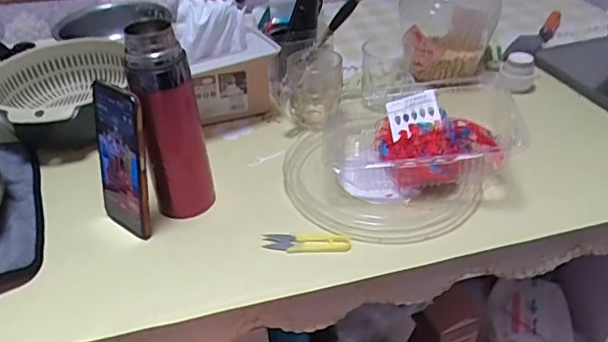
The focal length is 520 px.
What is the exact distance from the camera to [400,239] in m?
0.557

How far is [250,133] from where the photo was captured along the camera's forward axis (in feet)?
2.427

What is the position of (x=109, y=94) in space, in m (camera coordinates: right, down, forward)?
(-0.198, -0.077, 0.526)

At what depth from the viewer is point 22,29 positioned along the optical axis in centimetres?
137.1

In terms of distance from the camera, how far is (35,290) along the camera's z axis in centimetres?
54.0

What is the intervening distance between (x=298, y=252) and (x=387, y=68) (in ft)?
1.336

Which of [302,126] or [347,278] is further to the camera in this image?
[302,126]

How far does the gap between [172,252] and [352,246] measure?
19.4 centimetres

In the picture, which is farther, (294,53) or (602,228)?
(294,53)

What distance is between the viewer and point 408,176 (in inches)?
23.79

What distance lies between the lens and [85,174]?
2.225 feet

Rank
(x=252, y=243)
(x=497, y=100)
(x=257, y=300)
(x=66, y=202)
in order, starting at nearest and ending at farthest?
(x=257, y=300) < (x=252, y=243) < (x=66, y=202) < (x=497, y=100)

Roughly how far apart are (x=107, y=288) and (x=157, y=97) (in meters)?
0.199

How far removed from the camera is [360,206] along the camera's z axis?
1.966 ft

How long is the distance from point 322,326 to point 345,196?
0.156 meters

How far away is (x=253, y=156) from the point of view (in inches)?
27.26

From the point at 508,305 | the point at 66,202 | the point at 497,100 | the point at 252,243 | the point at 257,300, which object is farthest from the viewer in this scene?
the point at 508,305

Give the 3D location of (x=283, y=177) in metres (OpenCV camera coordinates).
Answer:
(-0.024, 0.008, 0.627)

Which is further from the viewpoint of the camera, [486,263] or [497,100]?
[497,100]

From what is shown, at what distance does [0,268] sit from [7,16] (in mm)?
1088

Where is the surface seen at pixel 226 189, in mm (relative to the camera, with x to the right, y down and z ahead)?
(-94, 22, 628)

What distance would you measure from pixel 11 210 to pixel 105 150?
153 millimetres

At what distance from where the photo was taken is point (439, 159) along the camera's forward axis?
56.1 cm
